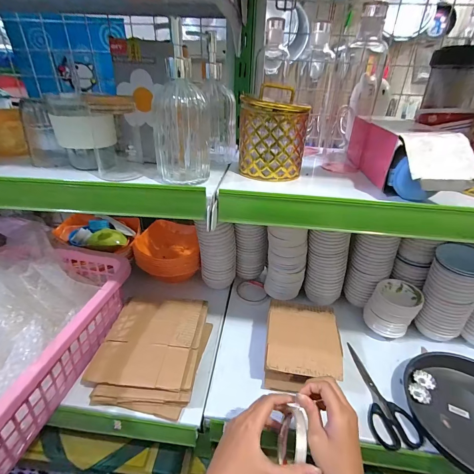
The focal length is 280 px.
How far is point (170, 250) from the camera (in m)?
0.711
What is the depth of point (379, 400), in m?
0.505
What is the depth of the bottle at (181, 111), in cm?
38.0
